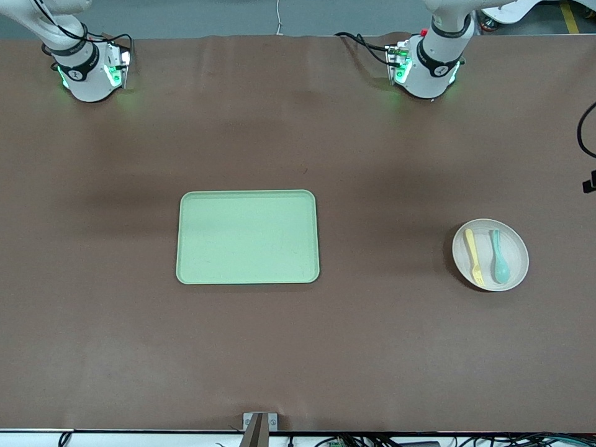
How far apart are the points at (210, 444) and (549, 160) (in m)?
1.225
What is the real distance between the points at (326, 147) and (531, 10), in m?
2.134
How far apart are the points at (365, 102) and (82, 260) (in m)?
0.966
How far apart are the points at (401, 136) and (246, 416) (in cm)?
90.0
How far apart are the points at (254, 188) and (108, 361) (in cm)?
60.0
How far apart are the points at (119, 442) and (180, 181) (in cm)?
69.1
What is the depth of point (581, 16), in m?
2.473
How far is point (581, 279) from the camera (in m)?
1.072
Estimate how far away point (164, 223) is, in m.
1.158
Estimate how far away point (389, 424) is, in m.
0.962
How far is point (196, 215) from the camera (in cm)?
116.0
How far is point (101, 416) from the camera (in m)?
0.980
